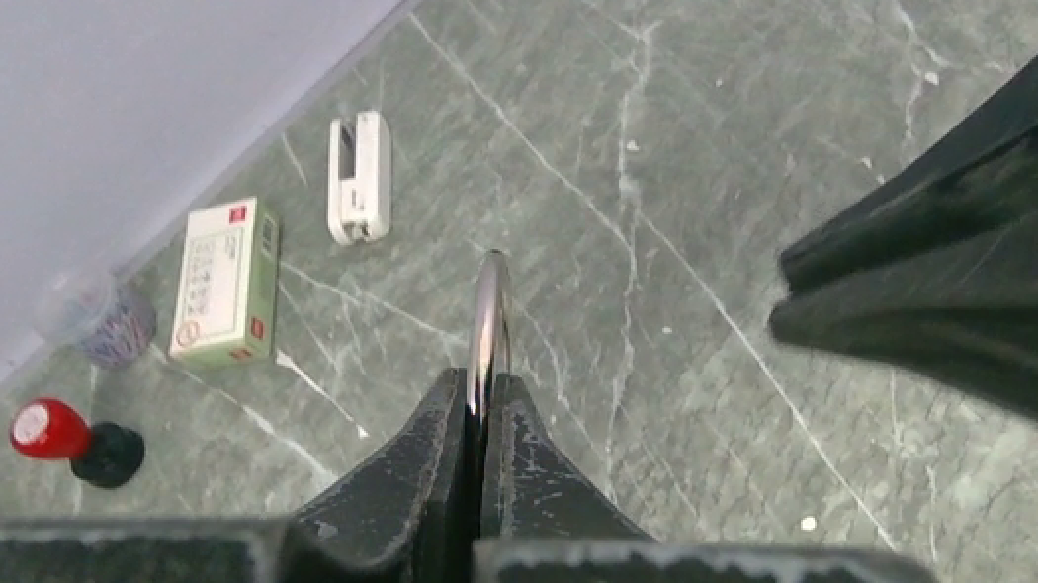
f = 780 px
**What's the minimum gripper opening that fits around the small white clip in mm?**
About 43 mm

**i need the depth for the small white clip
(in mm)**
About 560 mm

